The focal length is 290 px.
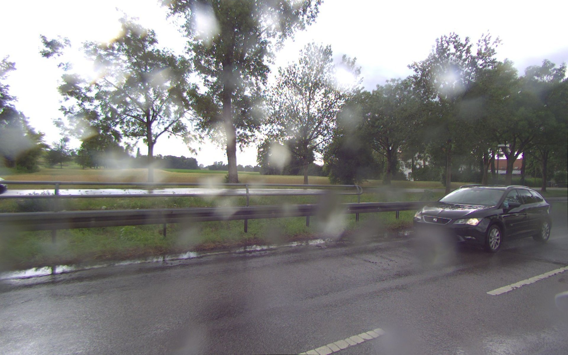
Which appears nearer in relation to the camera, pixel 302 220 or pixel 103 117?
pixel 302 220

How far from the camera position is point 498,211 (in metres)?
6.81

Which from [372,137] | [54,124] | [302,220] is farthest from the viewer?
[372,137]

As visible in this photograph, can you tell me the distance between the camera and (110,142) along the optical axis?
20965mm

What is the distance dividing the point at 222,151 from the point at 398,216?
18347 mm

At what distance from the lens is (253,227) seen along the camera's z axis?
802 centimetres

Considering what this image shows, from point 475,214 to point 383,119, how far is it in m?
26.9

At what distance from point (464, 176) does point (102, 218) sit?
243 ft

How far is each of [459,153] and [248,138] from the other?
56.5ft

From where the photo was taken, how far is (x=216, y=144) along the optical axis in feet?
85.7

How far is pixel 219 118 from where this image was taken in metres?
24.8

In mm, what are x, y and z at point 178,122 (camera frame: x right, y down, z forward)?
(-8025, -4133, 21730)

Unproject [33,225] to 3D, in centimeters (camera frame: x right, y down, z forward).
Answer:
(-450, 79, 519)

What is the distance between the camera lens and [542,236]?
7.77m

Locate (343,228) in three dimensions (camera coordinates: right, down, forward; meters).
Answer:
(1.65, 1.35, 8.39)

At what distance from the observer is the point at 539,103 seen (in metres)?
33.7

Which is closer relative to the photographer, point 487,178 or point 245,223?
point 245,223

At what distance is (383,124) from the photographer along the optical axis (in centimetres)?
3436

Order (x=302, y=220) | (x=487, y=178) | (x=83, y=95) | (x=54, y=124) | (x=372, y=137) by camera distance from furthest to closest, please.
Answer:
1. (x=487, y=178)
2. (x=372, y=137)
3. (x=83, y=95)
4. (x=54, y=124)
5. (x=302, y=220)

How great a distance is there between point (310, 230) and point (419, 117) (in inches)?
730

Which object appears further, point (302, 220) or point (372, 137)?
point (372, 137)

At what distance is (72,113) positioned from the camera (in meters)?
17.3

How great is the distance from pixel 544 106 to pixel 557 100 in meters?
1.29
